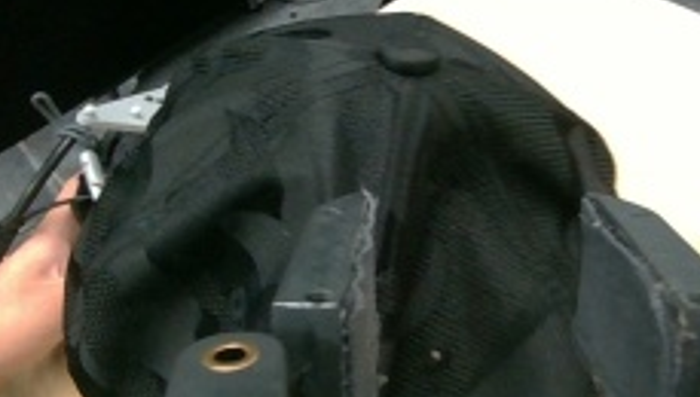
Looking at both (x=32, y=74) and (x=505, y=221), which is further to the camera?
(x=32, y=74)

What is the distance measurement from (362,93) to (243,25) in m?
1.586

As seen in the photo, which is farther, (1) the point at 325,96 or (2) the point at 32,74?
(2) the point at 32,74

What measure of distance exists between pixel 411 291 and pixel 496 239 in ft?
0.089

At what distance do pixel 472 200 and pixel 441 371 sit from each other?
0.149ft

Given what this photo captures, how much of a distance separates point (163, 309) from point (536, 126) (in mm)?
107

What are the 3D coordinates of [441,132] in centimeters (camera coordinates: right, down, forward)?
(2.3, -1.6, 16.2)

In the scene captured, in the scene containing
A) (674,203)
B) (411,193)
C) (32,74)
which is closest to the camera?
(411,193)

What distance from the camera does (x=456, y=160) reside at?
0.548ft

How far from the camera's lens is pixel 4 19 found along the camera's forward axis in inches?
51.83

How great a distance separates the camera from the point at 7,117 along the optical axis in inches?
56.64

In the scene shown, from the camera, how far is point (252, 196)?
160mm

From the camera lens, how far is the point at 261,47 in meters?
0.182

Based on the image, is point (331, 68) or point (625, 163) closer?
point (331, 68)

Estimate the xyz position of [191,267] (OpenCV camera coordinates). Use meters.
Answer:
(-0.038, 0.017, 0.167)

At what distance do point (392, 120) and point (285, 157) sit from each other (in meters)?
0.027

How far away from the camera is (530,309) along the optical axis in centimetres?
17.5

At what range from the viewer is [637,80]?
50.8 centimetres

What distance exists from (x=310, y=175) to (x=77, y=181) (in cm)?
28.4

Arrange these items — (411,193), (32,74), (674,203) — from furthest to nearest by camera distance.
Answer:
(32,74) → (674,203) → (411,193)

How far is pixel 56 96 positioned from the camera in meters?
1.474

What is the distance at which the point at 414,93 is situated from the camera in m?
0.160

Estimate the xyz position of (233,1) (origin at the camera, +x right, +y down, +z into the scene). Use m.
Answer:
(-0.271, -0.470, 1.622)
